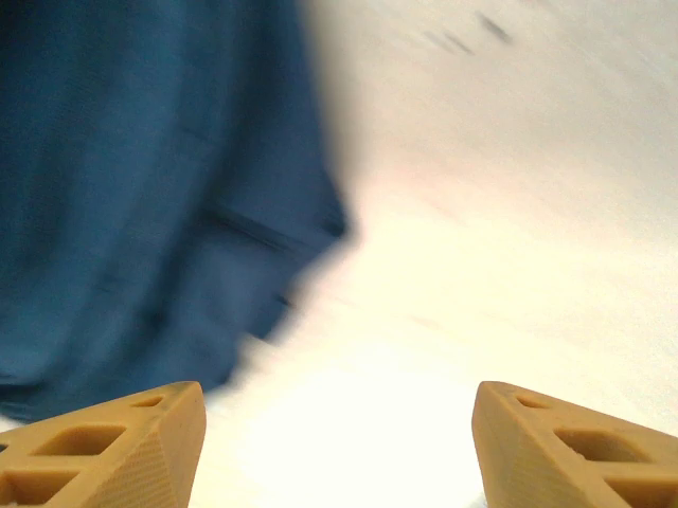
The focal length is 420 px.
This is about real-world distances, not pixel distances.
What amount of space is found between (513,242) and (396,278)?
5.7cm

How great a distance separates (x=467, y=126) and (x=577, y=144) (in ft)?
0.15

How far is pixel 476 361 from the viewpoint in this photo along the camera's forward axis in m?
0.19

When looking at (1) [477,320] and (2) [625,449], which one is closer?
(2) [625,449]

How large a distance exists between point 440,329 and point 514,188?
0.240 ft

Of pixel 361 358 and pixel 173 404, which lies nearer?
pixel 173 404

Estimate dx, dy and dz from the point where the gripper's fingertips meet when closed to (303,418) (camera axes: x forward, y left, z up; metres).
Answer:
(0.134, 0.019, -0.058)

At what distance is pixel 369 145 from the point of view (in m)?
0.21

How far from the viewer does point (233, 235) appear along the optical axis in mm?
201

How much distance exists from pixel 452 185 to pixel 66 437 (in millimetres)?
173

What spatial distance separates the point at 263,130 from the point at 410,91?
0.244ft

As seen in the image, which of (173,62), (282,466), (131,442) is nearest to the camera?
(131,442)

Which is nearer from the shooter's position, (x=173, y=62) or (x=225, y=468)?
(x=173, y=62)

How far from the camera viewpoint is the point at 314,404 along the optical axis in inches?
8.89

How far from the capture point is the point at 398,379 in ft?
0.68

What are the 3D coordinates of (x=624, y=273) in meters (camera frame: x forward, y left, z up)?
(0.170, -0.118, -0.009)

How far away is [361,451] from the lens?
21.5 cm

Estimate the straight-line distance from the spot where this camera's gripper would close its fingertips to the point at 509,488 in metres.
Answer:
0.04

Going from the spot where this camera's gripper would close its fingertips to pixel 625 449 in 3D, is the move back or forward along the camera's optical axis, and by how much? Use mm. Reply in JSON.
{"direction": "back", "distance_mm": 27}

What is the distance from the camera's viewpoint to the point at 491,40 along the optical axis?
0.619 ft

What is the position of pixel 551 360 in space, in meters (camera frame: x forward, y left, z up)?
(0.181, -0.094, -0.048)

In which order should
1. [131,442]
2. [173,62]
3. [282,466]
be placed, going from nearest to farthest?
[131,442]
[173,62]
[282,466]

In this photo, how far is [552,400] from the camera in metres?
0.08

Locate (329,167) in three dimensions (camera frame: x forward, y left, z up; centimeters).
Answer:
(21.5, 0.3, 4.3)

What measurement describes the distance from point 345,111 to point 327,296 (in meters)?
0.10

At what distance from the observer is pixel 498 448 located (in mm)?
82

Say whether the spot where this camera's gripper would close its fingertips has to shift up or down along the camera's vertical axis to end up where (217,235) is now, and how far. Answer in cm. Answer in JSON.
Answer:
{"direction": "up", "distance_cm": 4.2}
